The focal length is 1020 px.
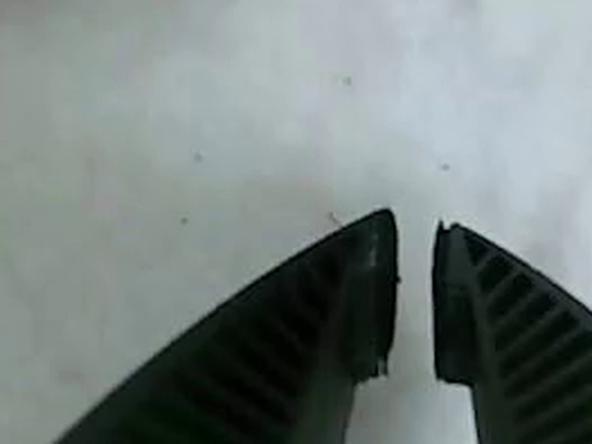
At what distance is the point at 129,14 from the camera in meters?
0.186

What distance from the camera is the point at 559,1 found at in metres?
0.173

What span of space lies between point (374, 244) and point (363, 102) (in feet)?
0.164

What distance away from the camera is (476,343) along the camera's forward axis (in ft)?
0.385

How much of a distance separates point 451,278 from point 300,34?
0.070 meters

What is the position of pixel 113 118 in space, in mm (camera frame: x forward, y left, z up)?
(186, 32, 19)

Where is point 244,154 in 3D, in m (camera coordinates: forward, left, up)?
(0.181, 0.009, 0.012)

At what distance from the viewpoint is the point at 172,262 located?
183mm

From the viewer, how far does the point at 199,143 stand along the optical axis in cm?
18.3

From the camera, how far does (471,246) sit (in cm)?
13.3

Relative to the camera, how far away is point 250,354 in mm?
114

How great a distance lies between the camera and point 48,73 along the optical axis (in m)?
0.188

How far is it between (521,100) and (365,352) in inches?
2.59

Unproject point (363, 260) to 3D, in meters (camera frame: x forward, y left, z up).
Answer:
(0.130, -0.009, -0.005)

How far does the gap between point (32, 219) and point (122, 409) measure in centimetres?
9.1

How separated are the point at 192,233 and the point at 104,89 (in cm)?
3.0

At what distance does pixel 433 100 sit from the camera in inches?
6.93

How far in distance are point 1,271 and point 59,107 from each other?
30 millimetres
